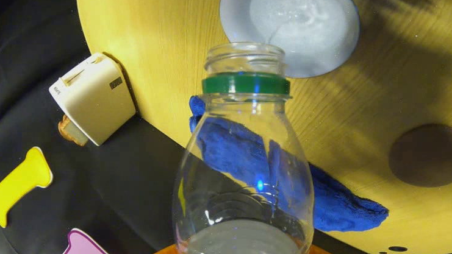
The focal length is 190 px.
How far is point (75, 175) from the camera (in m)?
0.31
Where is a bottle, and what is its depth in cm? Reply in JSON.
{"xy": [243, 185], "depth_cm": 7.2}
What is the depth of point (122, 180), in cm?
34.0
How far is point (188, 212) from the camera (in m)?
0.08
